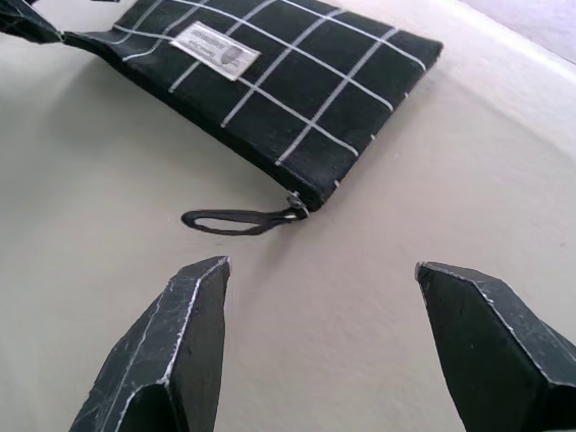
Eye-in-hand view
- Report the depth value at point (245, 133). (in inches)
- 8.2 inches
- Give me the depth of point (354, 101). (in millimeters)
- 212 millimeters
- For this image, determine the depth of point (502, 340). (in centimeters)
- 6.5 centimeters
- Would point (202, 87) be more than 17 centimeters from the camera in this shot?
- yes
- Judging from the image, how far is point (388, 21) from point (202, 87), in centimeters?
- 12.8 centimeters
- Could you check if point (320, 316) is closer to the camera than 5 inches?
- no
